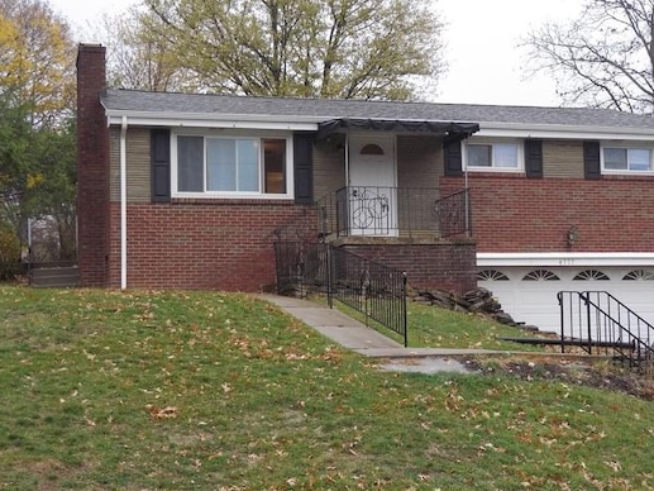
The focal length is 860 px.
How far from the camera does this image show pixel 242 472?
6727mm

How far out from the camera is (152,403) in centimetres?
815

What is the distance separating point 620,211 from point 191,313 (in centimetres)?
1144

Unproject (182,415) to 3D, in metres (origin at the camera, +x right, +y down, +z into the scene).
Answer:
(-1.31, 1.55, 7.86)

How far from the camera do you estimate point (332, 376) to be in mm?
9317

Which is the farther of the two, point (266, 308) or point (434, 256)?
point (434, 256)

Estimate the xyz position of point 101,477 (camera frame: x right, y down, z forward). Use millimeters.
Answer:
(-1686, 1739, 6474)

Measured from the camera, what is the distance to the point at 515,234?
18.8 m

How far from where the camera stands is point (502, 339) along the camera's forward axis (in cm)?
1332

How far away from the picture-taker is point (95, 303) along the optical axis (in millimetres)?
12451

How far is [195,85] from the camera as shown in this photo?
35.0m

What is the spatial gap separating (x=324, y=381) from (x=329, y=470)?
2.31m

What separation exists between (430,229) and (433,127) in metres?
2.32

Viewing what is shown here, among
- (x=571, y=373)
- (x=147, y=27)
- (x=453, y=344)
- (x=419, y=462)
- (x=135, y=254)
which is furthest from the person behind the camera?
(x=147, y=27)

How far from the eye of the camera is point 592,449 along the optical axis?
25.9ft

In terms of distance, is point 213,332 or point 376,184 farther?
point 376,184

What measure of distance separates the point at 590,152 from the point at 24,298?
12.6 meters

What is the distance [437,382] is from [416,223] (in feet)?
30.6

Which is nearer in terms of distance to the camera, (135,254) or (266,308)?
(266,308)

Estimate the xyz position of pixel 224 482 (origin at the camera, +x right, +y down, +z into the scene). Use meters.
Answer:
(-0.78, 1.81, 6.55)

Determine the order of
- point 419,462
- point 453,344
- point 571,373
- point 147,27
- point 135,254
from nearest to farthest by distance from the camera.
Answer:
point 419,462
point 571,373
point 453,344
point 135,254
point 147,27

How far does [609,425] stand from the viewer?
27.9 feet

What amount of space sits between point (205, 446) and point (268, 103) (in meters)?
13.7
